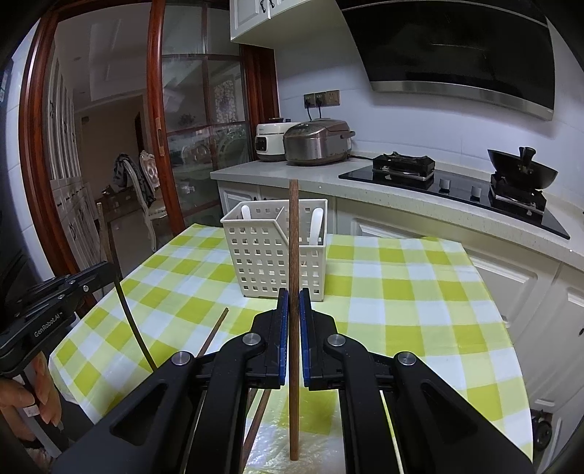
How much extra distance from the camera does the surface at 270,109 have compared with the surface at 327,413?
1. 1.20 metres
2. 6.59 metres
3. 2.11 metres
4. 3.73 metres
1
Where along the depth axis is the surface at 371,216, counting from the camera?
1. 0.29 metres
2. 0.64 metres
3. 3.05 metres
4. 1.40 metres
2
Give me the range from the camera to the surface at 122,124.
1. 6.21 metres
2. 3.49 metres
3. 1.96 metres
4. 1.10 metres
2
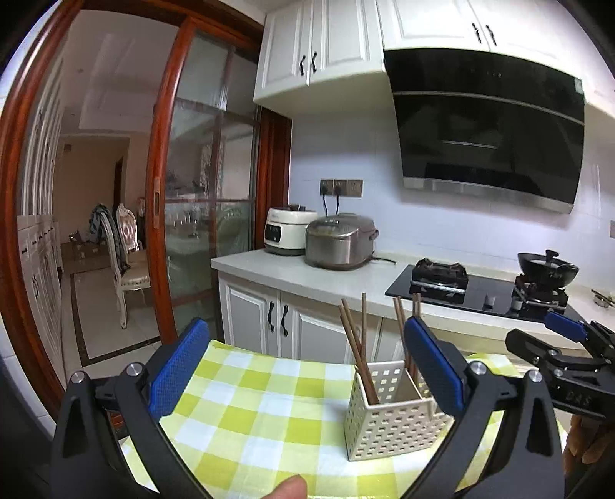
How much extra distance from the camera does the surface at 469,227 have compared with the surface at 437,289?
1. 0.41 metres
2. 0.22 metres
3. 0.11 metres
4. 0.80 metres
2
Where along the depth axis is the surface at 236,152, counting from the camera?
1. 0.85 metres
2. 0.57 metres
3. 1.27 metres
3
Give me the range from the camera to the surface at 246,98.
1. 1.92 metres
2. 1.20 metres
2
